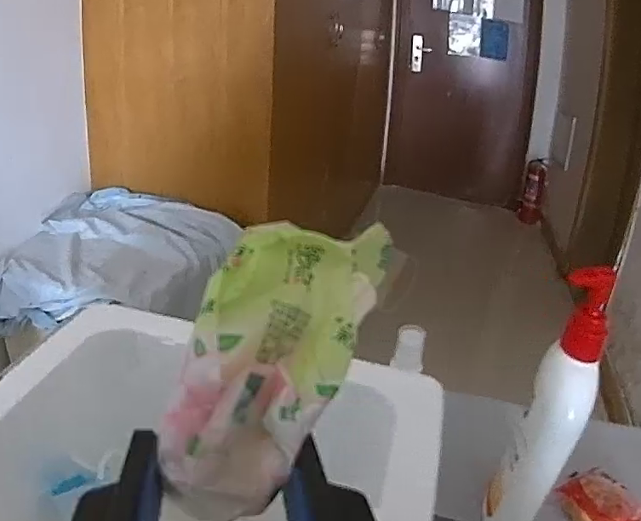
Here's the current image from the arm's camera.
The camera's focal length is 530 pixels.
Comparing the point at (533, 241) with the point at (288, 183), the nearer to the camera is the point at (288, 183).
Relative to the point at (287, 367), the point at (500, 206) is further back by 3.52 metres.
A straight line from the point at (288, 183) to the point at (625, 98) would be 1.84 metres long.
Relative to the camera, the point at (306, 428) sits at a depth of 0.10 metres.
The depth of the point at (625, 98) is 2.17 metres.
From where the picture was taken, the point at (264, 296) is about 0.12 metres away.
